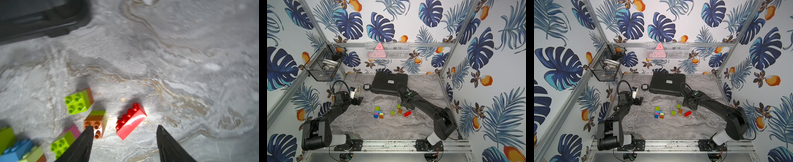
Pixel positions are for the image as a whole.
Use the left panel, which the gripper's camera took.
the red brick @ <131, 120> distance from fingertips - 7 centimeters
